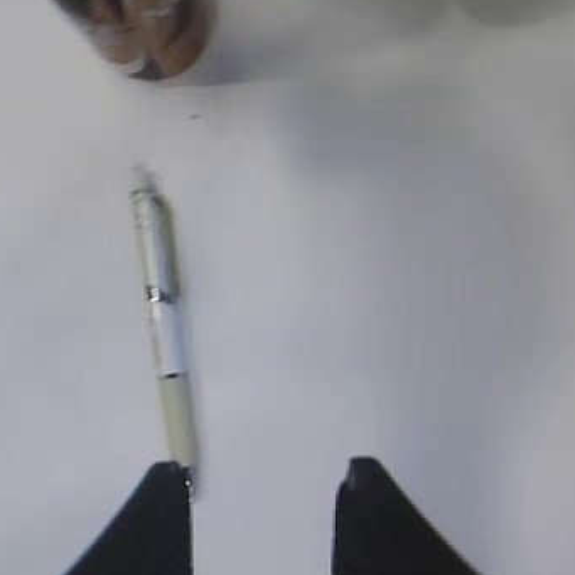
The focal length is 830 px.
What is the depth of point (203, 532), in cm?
36.0
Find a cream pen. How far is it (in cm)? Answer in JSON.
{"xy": [164, 334], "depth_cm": 36.7}
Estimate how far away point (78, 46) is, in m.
0.391
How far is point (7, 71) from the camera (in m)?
0.395
